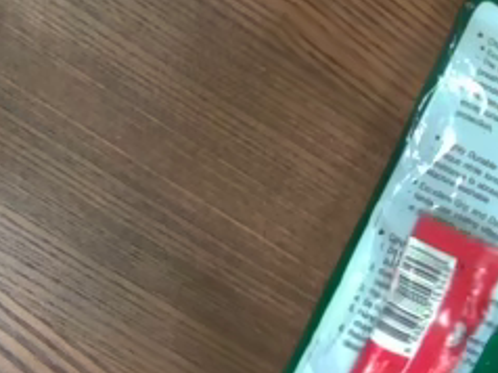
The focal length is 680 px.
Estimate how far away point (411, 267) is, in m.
0.195
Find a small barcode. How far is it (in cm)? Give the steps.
Pixel: (417, 294)
Edge pixels: (394, 351), (433, 247)
Size in the image = sqrt((433 - 394)**2 + (351 - 247)**2) = 111 px
True size ~ 3.2 cm
Depth = focal length * true size / size in the image = 680 * 3.2 / 111 = 19.6 cm
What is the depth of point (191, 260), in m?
0.223
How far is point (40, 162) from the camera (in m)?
0.221
